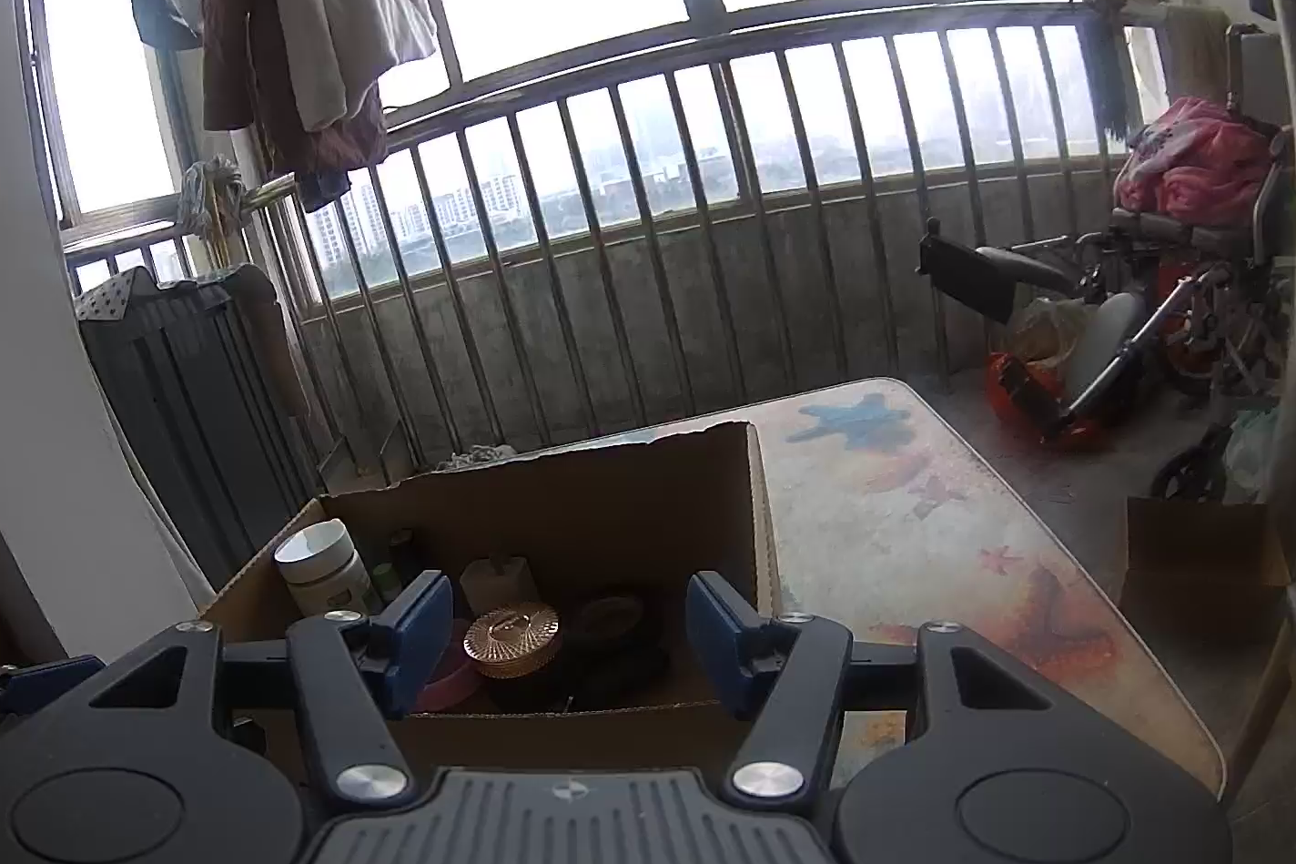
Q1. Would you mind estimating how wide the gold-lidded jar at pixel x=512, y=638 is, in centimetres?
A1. Approximately 6 centimetres.

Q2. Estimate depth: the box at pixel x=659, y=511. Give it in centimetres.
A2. I'd say 49 centimetres.

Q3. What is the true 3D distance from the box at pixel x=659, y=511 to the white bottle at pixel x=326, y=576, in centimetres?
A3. My estimate is 25 centimetres.

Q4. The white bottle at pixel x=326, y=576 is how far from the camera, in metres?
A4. Maybe 0.48 metres.

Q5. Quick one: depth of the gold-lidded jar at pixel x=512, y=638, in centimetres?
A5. Roughly 44 centimetres.

